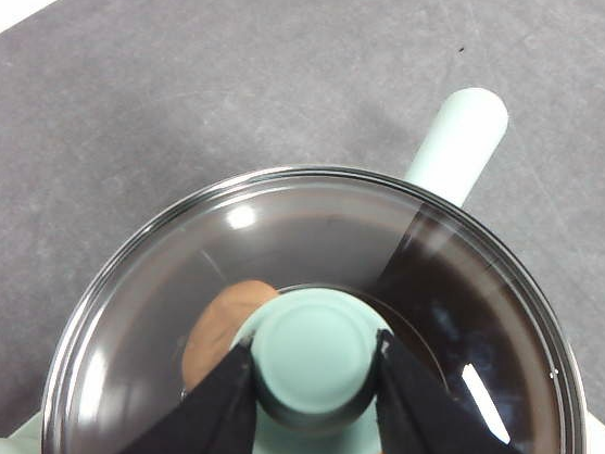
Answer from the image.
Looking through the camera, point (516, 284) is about 0.164 m away.
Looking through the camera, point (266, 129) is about 0.374 m away.
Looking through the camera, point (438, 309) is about 0.174 m away.
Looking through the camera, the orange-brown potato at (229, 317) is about 0.168 m away.
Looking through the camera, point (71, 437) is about 0.146 m away.
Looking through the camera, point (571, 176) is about 0.349 m away.
